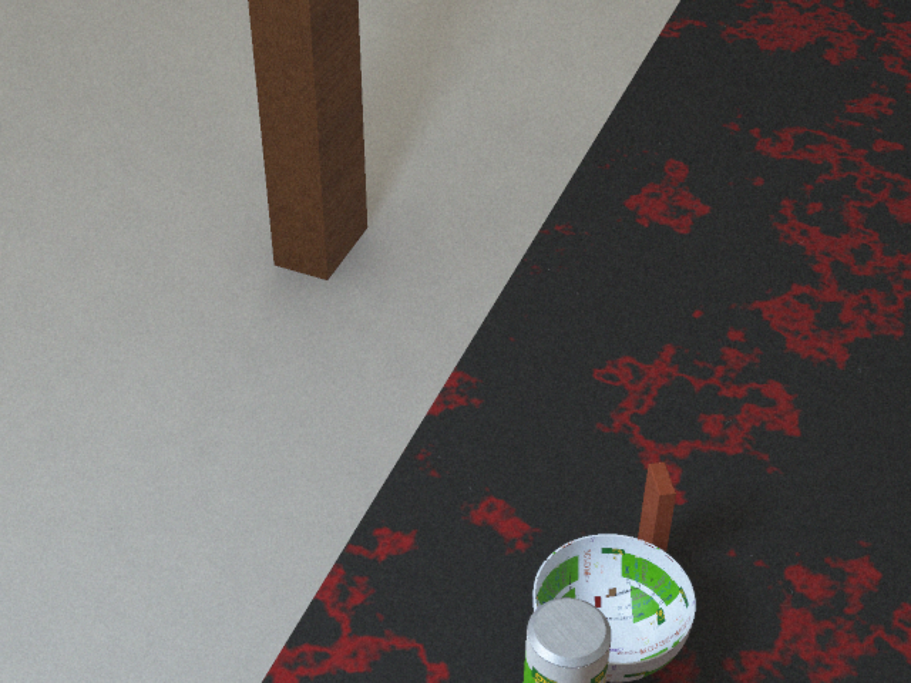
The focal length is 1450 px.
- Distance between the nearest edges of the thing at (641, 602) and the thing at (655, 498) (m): 0.016
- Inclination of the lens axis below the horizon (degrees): 43
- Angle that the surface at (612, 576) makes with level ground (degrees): 53
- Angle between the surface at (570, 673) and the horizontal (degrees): 89
